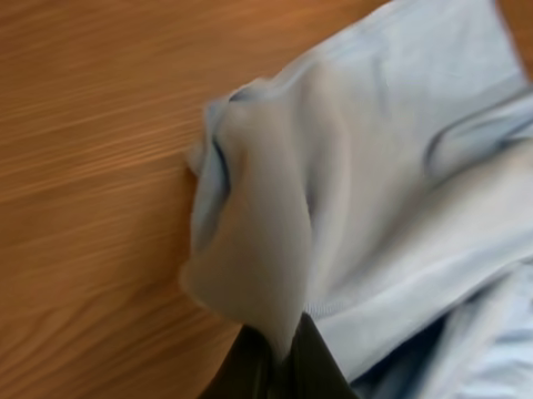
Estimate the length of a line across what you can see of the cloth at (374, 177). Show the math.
True size ≈ 27.4 cm
Opposite edges: (262, 80), (511, 297)
Size in pixels = √((511 − 262)² + (297 − 80)²) = 330 px
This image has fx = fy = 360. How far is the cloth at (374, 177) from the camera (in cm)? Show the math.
Depth = focal length × true size / size in pixels = 360 × 27.4 / 330 = 29.9 cm
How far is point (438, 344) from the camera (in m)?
0.283
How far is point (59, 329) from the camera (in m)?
0.273
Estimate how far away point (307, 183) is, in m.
0.284
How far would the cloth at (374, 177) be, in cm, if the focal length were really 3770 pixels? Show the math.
Depth = focal length × true size / size in pixels = 3770 × 27.4 / 330 = 313.0 cm
